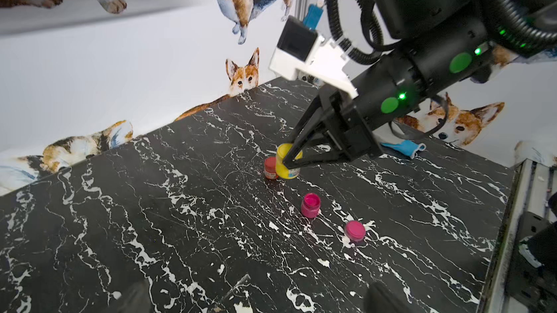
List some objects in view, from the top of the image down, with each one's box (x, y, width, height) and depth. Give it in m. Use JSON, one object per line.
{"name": "blue plastic object", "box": [381, 140, 45, 19], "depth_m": 0.540}
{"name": "pink paint jar", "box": [301, 193, 19, 26], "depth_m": 0.399}
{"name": "pink jar lid", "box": [345, 220, 21, 22], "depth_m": 0.388}

